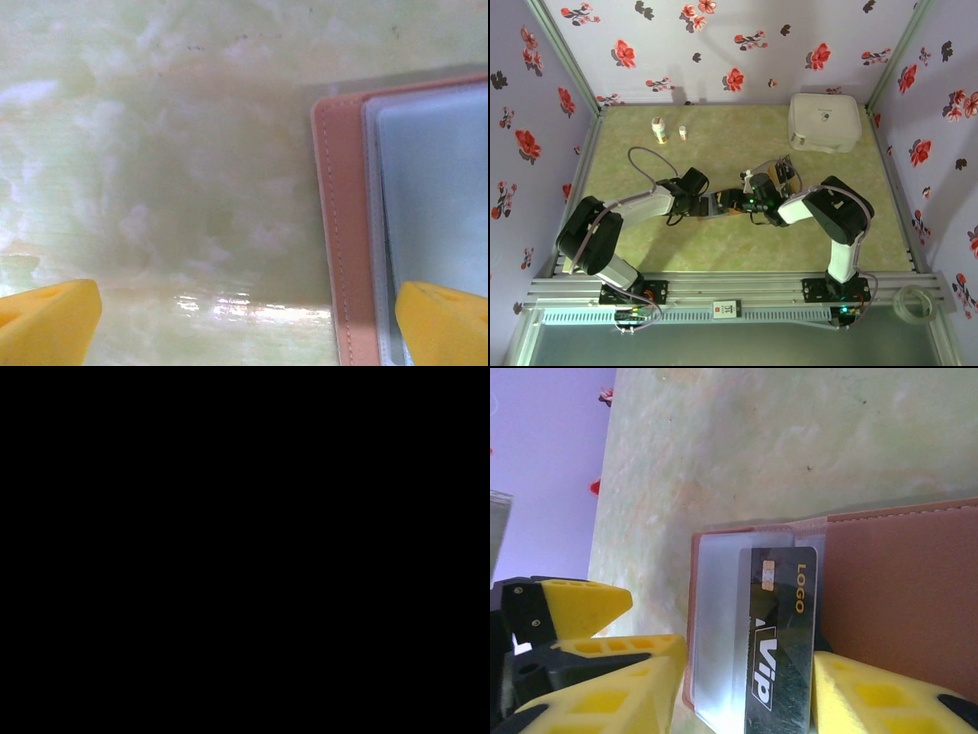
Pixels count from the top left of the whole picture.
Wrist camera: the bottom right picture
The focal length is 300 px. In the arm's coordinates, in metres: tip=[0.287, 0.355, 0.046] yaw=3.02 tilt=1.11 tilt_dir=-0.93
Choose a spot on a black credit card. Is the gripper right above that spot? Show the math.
Black credit card: at (784, 635)
Where the gripper would land: (767, 665)
Error right in the image ≈ 0.010 m
Error up in the image ≈ 0.009 m
Image right, in the arm's axes = (cos(yaw), sin(yaw)) = (cos(3.02), sin(3.02)) = (-0.993, 0.121)
Image up, in the arm's axes = (-sin(yaw), cos(yaw)) = (-0.121, -0.993)
Move = error right × image right + error up × image up = 0.010 × (-0.993, 0.121) + 0.009 × (-0.121, -0.993) = (-0.011, -0.008) m
New position = tip + move = (0.287, 0.355) + (-0.011, -0.008) = (0.276, 0.347) m
Length of the move = √((-0.011)² + (-0.008)²) = 0.014 m
Lined up (within 0.02 m)? 0.014 < 0.02, so yes
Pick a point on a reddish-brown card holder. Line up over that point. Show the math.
Reddish-brown card holder: at (894, 589)
Where the gripper would land: (767, 665)
Error right in the image ≈ 0.038 m
Error up in the image ≈ 0.022 m
Image right, in the arm's axes = (cos(yaw), sin(yaw)) = (cos(3.02), sin(3.02)) = (-0.993, 0.121)
Image up, in the arm's axes = (-sin(yaw), cos(yaw)) = (-0.121, -0.993)
Move = error right × image right + error up × image up = 0.038 × (-0.993, 0.121) + 0.022 × (-0.121, -0.993) = (-0.040, -0.017) m
New position = tip + move = (0.287, 0.355) + (-0.040, -0.017) = (0.247, 0.338) m
Length of the move = √((-0.040)² + (-0.017)²) = 0.043 m
Lined up before the move (within 0.02 m)? 0.043 ≥ 0.02, so no
